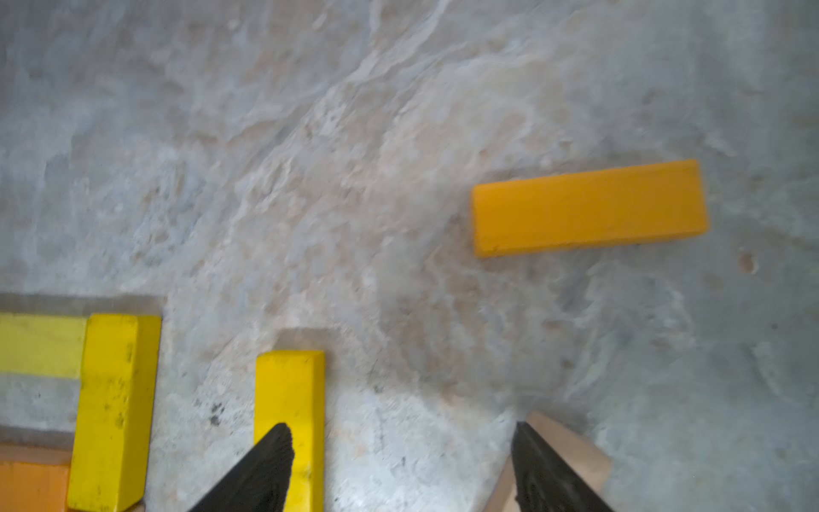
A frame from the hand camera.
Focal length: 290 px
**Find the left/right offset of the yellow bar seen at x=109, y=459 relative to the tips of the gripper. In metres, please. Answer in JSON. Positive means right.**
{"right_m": -0.15}

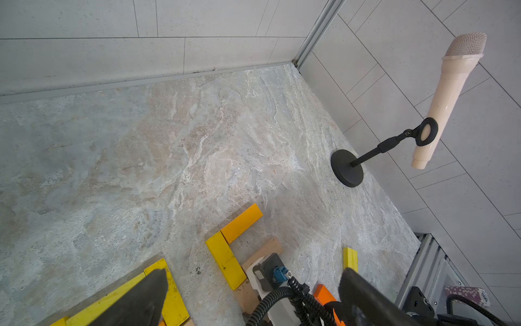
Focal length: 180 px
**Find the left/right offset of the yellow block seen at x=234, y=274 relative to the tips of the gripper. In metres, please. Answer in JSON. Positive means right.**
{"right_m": -0.03}

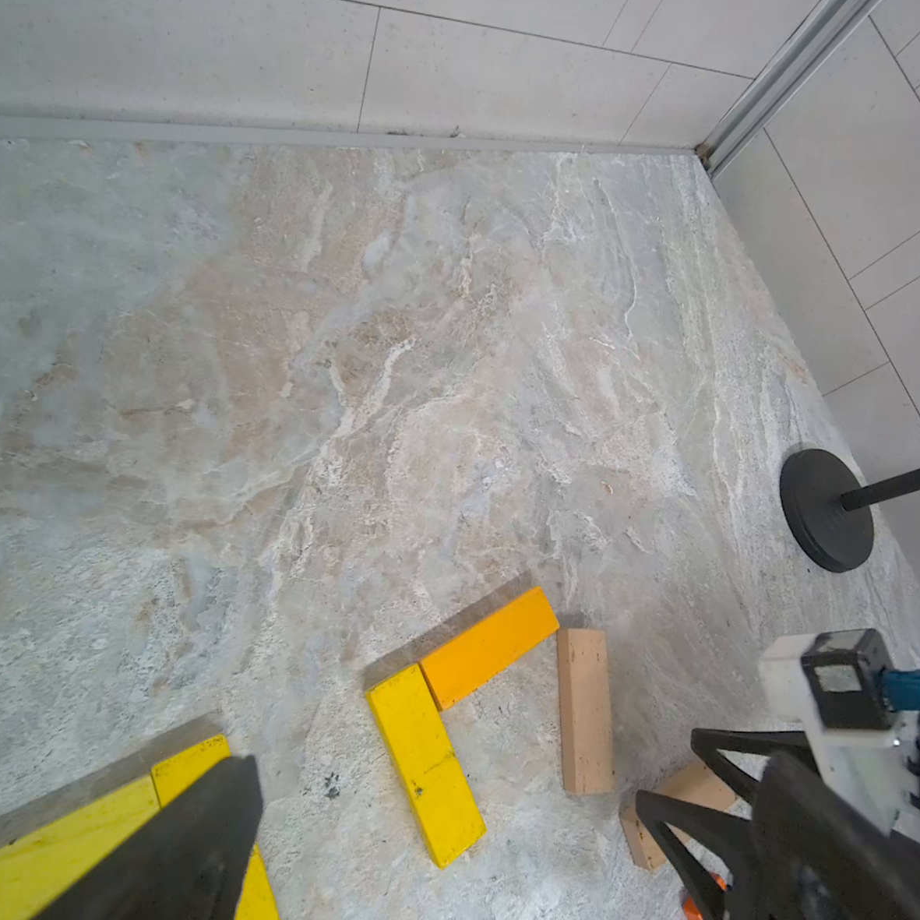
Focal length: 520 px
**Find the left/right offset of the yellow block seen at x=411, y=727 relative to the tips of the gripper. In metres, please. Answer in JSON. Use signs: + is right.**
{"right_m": -0.05}

